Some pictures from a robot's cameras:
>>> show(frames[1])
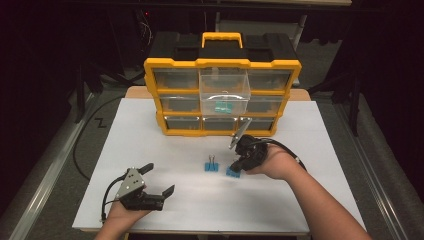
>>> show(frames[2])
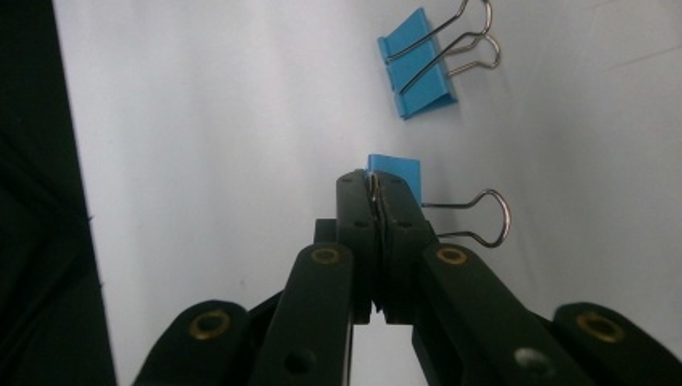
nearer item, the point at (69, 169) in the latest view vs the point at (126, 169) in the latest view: The point at (126, 169) in the latest view
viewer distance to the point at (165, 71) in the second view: 0.191 m
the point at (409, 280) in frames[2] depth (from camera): 0.083 m
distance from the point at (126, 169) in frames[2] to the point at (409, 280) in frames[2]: 0.174 m
